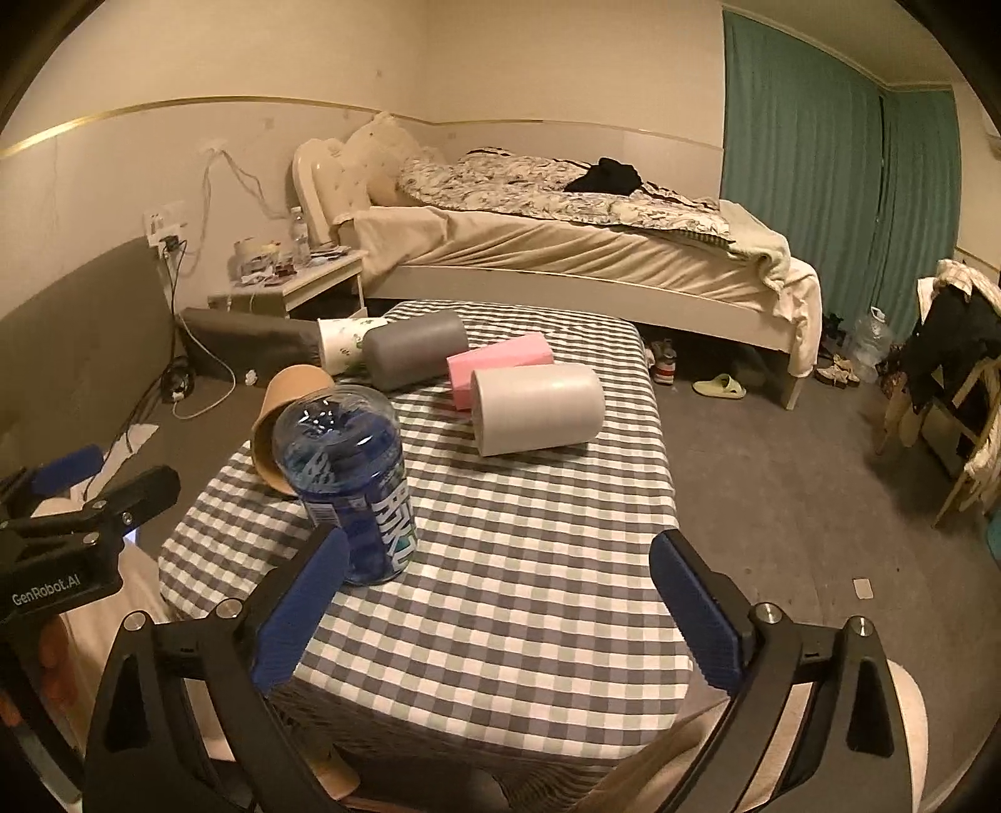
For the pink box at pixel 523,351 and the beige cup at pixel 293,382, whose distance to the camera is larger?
the pink box

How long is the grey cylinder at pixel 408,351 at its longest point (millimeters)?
107 mm

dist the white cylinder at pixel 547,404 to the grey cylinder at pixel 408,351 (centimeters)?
16 cm

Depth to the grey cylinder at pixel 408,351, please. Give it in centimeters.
37 cm

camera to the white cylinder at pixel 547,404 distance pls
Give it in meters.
0.29 m

